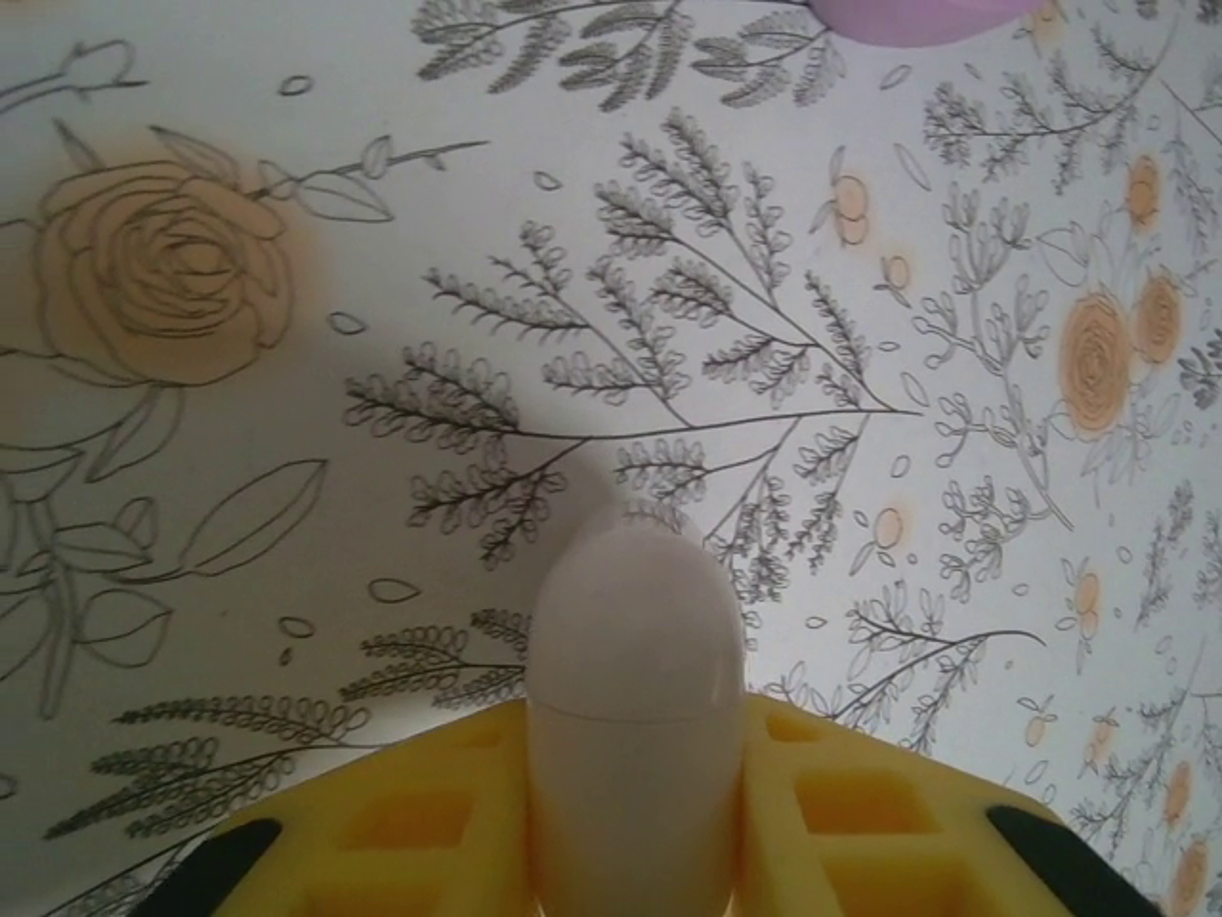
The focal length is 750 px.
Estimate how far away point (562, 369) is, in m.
0.12
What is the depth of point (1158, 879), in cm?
25.1
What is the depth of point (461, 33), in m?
0.10
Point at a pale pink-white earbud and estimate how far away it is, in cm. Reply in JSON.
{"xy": [634, 640], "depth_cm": 6.6}
